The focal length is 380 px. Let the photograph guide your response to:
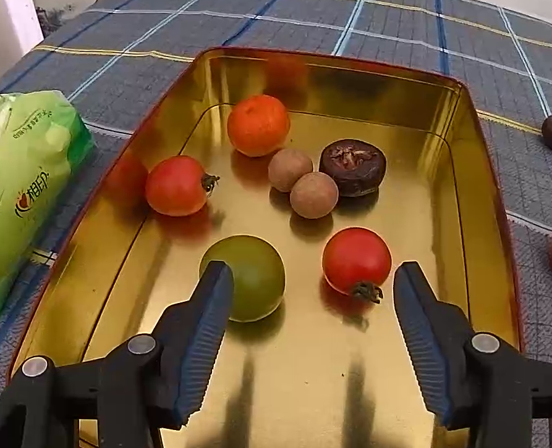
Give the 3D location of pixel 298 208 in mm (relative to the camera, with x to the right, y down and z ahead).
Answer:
(12, -8, 198)

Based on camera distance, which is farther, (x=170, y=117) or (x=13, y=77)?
(x=13, y=77)

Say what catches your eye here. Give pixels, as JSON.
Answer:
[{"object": "gold toffee tin", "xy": [488, 149]}]

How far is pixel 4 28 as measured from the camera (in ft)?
2.336

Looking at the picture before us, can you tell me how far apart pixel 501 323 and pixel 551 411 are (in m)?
0.074

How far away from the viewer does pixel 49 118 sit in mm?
198

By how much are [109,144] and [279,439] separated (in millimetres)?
216

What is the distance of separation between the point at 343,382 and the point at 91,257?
0.122 m

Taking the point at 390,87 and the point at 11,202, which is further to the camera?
the point at 390,87

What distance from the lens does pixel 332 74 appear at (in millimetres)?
230

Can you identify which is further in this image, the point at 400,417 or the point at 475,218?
the point at 475,218

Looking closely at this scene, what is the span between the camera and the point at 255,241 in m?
0.160

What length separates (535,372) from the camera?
0.067m

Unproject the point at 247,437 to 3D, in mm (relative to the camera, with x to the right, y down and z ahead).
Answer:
(-14, 89, 140)

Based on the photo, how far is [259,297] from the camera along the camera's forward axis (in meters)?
0.153

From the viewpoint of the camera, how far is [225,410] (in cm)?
14.7

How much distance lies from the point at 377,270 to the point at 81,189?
18.4 cm

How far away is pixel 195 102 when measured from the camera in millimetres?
234
